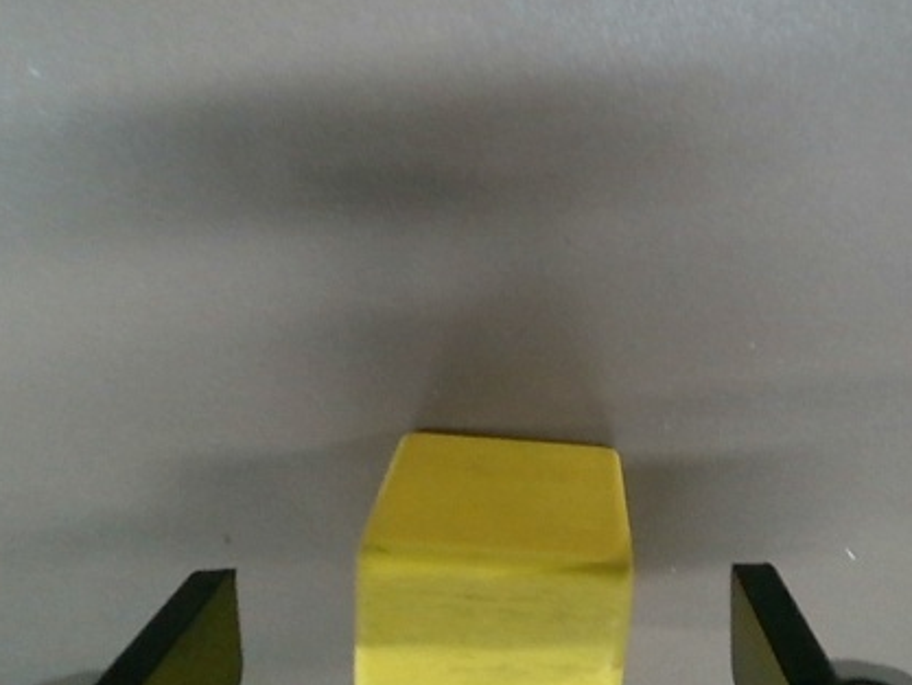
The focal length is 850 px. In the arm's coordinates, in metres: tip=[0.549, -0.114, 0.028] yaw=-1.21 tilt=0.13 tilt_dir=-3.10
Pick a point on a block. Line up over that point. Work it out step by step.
Block: pixel (495, 633)
Going straight down, the gripper lands at: (485, 583)
Error right in the image ≈ 0.003 m
Error up in the image ≈ -0.003 m
Image right, in the arm's axes = (cos(yaw), sin(yaw)) = (cos(-1.21), sin(-1.21)) = (0.353, -0.936)
Image up, in the arm's axes = (-sin(yaw), cos(yaw)) = (0.936, 0.353)
Move = error right × image right + error up × image up = 0.003 × (0.353, -0.936) + (-0.003) × (0.936, 0.353) = (-0.002, -0.004) m
New position = tip + move = (0.549, -0.114) + (-0.002, -0.004) = (0.547, -0.118) m
Length of the move = √((-0.002)² + (-0.004)²) = 0.004 m
Already lined up (within 0.02 m)? 0.004 < 0.02, so yes
